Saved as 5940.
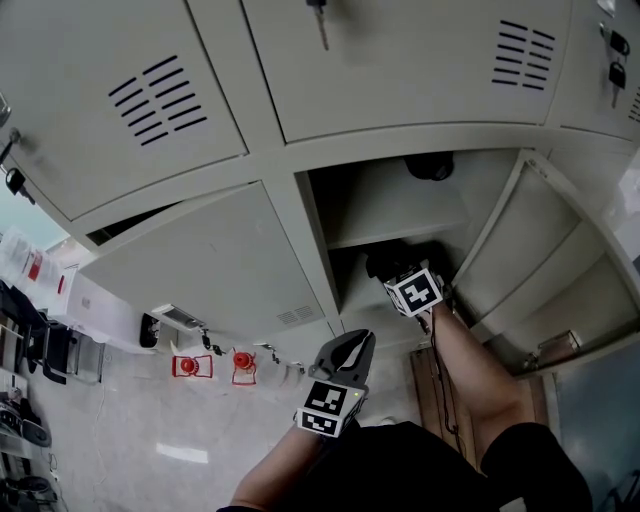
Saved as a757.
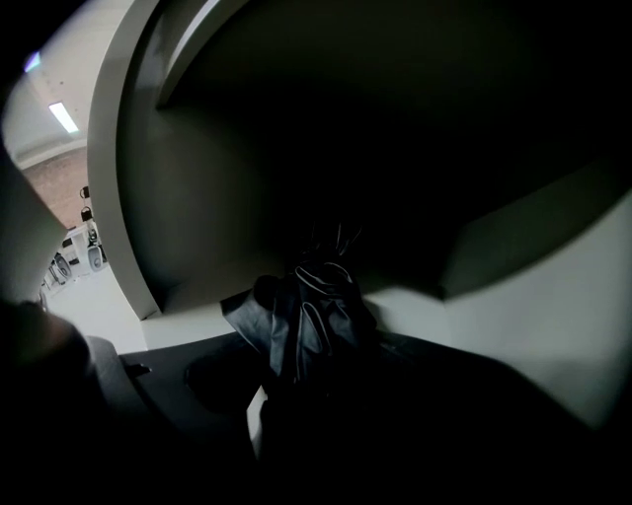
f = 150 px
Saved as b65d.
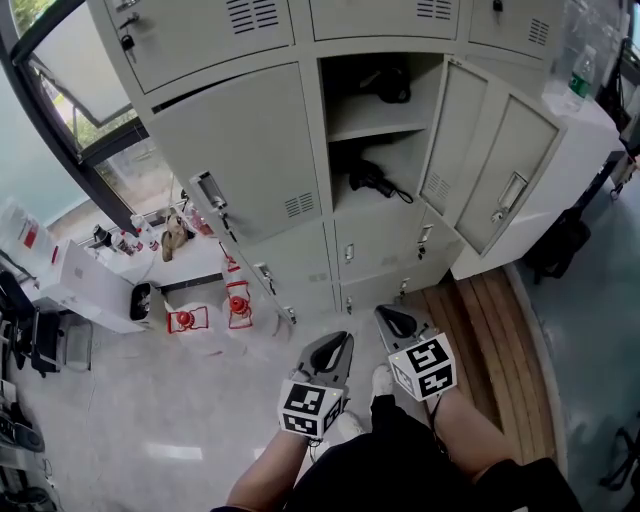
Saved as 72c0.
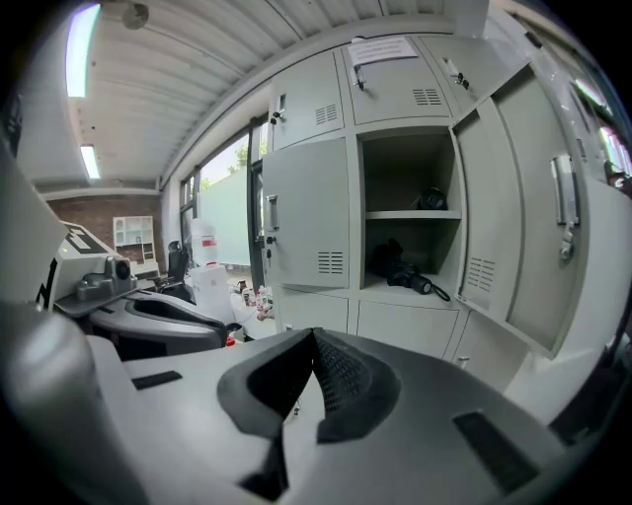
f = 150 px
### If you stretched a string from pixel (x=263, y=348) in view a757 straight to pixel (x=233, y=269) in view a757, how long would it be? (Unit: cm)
About 12.3 centimetres

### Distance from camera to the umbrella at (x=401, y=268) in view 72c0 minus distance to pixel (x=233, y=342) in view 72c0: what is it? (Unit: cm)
About -35.7 centimetres

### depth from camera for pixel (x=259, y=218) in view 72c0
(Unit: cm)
About 155.0 centimetres

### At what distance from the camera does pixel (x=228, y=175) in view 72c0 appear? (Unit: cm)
About 175.6 centimetres

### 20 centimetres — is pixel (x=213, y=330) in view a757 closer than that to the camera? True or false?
True

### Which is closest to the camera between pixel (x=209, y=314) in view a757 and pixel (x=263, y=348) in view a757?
Pixel (x=263, y=348) in view a757

